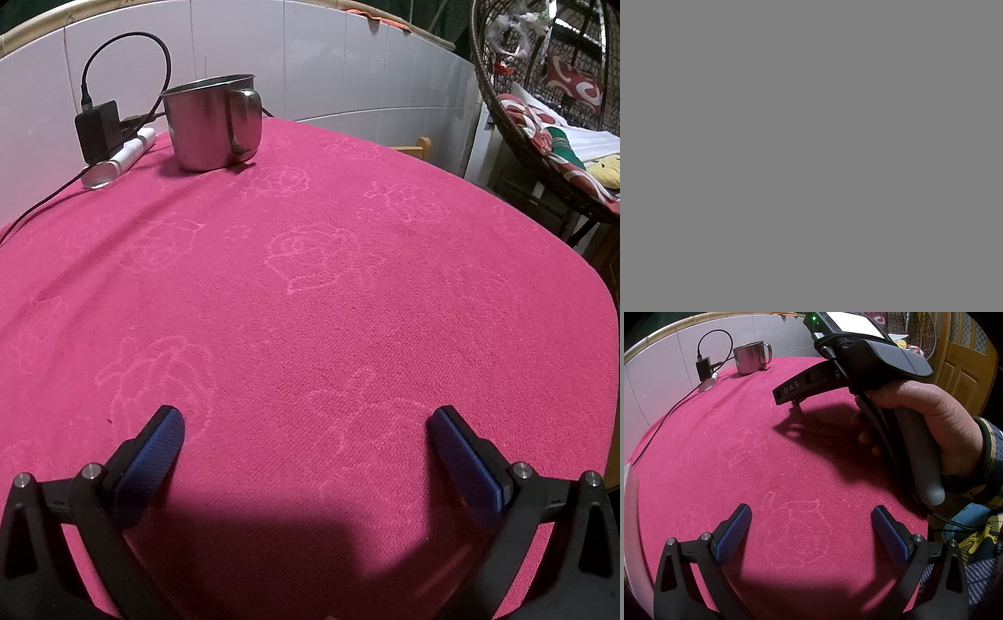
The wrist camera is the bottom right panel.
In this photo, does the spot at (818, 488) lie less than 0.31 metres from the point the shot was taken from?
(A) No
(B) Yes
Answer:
(B)
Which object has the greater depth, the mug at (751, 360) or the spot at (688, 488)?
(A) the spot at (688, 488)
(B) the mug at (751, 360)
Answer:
(B)
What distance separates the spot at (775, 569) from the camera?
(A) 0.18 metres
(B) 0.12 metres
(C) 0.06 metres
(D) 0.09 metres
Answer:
(D)
